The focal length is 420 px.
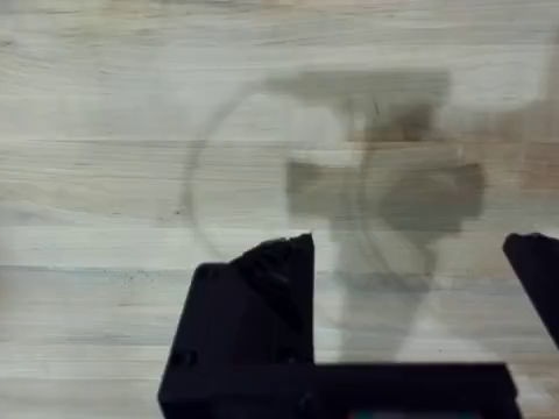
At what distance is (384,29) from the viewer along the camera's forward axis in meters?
0.400

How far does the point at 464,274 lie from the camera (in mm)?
432

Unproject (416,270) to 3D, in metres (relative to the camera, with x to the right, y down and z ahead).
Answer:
(0.145, 0.065, 0.438)

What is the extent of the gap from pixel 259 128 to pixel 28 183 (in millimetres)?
255

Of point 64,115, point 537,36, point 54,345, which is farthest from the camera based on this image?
point 54,345

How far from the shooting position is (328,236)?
444 mm

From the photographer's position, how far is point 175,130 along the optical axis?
17.49 inches

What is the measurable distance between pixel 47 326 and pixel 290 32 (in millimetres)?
422

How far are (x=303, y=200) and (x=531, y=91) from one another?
0.808 ft

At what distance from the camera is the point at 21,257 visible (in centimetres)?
49.3

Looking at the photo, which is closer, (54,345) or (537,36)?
(537,36)

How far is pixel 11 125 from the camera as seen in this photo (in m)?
0.465

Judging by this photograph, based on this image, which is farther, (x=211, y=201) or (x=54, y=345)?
(x=54, y=345)

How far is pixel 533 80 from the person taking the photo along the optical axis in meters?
0.390

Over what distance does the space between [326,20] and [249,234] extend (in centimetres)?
22.7

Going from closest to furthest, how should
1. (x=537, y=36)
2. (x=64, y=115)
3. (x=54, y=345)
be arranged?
(x=537, y=36), (x=64, y=115), (x=54, y=345)

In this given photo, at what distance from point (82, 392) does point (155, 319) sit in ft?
0.442

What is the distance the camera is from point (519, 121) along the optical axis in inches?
15.67

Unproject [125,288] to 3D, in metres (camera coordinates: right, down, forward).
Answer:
(-0.170, 0.087, 0.485)

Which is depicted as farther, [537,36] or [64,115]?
[64,115]

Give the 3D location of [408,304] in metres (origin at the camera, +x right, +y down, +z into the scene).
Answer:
(0.139, 0.102, 0.446)

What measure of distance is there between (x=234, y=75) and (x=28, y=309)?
1.157 feet

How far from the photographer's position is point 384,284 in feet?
1.462
